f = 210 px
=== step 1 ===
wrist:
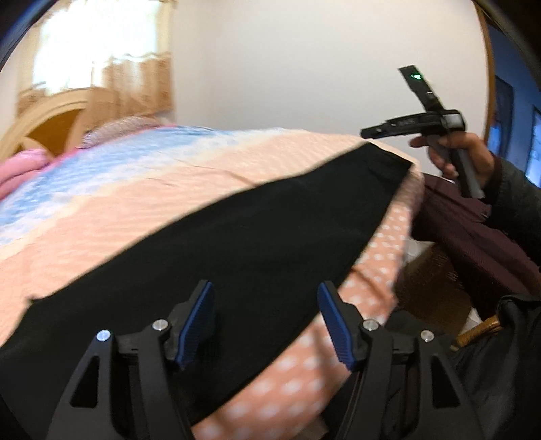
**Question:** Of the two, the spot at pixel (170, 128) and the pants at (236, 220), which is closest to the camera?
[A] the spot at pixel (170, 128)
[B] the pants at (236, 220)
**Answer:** [B] the pants at (236, 220)

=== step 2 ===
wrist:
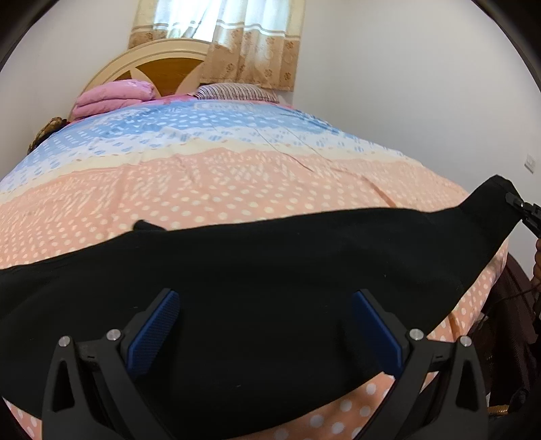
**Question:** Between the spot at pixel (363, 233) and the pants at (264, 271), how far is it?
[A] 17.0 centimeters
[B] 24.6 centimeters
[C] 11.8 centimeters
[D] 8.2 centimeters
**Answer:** [C] 11.8 centimeters

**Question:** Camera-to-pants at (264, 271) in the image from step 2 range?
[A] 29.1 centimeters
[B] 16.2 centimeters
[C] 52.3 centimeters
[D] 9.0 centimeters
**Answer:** [B] 16.2 centimeters

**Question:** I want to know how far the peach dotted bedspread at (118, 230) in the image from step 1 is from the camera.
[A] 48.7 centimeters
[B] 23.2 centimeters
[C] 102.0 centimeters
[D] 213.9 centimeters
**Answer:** [B] 23.2 centimeters

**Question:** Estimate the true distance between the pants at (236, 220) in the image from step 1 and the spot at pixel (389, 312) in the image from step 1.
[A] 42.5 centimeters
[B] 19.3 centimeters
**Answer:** [B] 19.3 centimeters

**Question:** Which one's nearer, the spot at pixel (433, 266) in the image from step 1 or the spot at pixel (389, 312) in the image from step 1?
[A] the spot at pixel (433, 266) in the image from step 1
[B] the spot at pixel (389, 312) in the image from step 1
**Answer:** [B] the spot at pixel (389, 312) in the image from step 1

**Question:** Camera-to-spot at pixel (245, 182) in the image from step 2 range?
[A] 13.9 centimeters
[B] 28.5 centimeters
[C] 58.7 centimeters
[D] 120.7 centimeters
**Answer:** [B] 28.5 centimeters

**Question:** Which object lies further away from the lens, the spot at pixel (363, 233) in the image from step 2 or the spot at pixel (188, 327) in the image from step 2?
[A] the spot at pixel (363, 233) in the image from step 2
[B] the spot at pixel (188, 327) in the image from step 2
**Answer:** [A] the spot at pixel (363, 233) in the image from step 2

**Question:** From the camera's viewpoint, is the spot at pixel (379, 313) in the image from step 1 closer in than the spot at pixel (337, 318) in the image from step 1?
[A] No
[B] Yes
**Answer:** [A] No

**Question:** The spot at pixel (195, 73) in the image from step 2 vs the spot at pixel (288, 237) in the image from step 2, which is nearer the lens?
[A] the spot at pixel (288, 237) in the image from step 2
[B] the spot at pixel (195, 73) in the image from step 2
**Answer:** [A] the spot at pixel (288, 237) in the image from step 2

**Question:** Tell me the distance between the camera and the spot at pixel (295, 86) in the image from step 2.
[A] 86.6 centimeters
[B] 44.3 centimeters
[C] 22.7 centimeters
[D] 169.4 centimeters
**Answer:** [D] 169.4 centimeters

